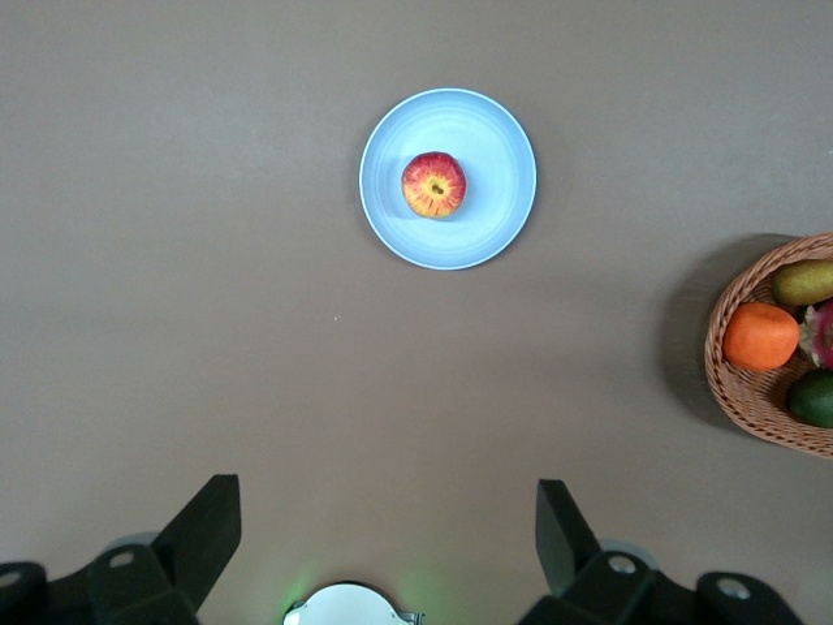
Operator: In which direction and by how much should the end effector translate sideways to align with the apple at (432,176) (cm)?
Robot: Right by 2.2 centimeters
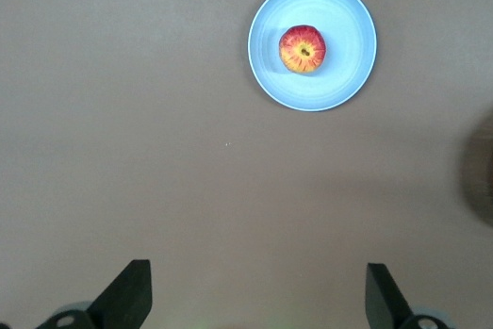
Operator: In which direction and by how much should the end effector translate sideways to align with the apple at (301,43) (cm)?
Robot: Right by 3.7 centimeters
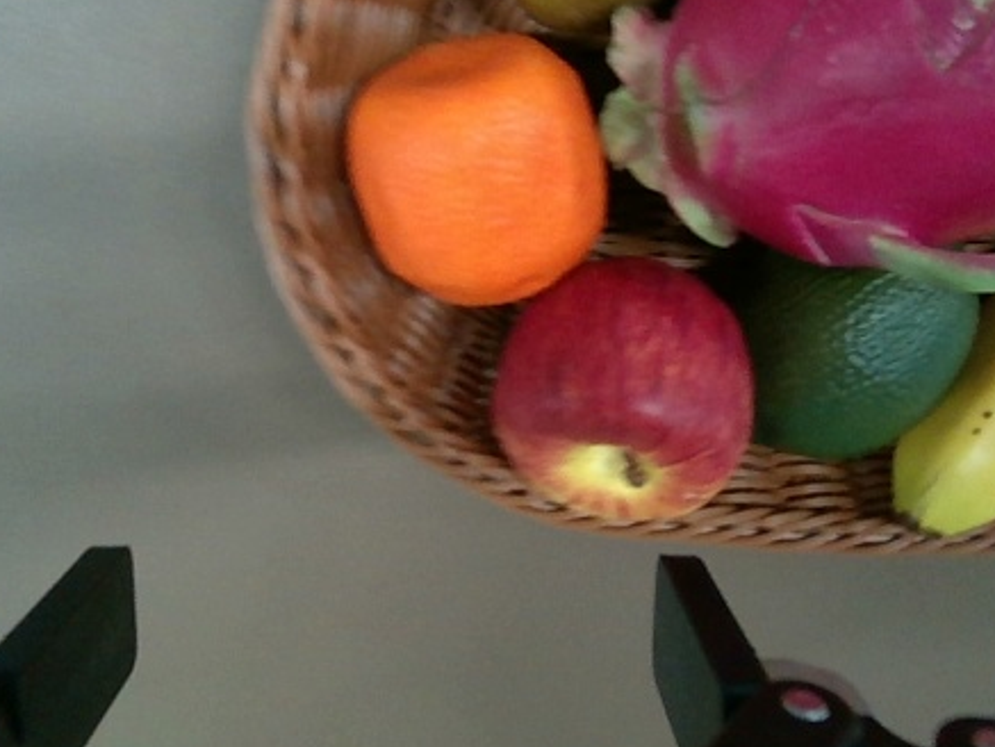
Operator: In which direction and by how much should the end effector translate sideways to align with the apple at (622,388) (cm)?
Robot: Right by 5.3 centimeters
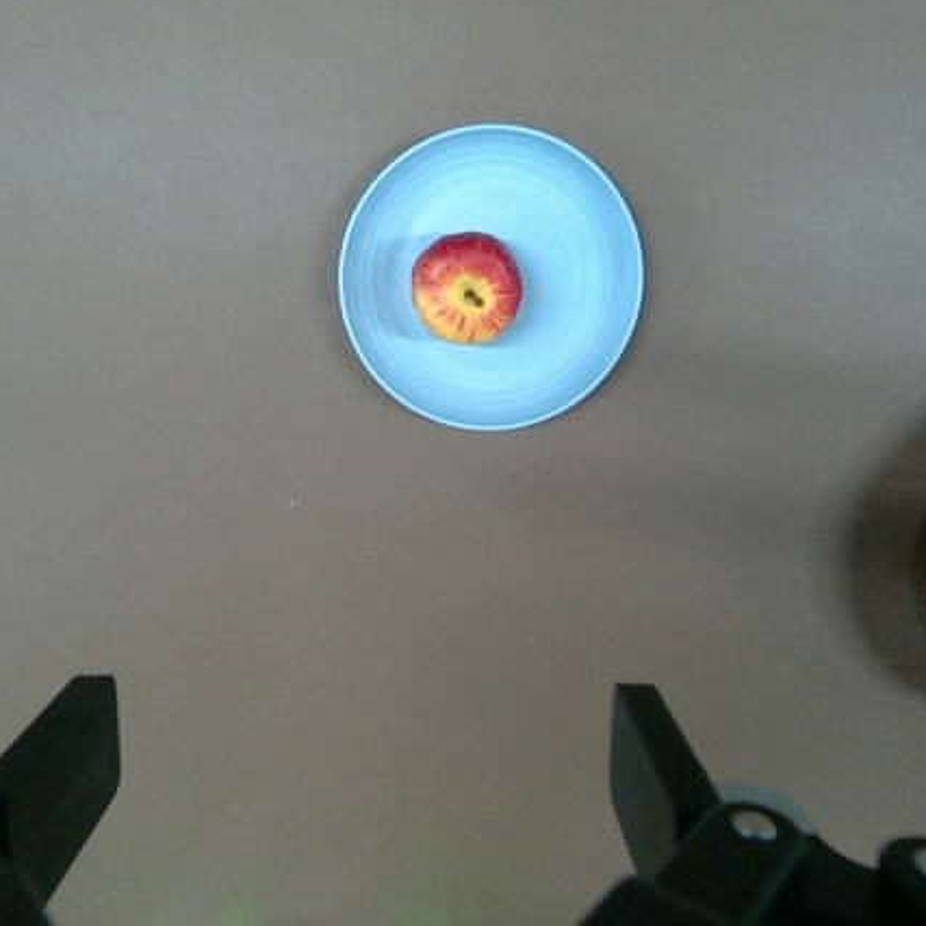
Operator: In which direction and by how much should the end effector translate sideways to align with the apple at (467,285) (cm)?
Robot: Right by 3.9 centimeters
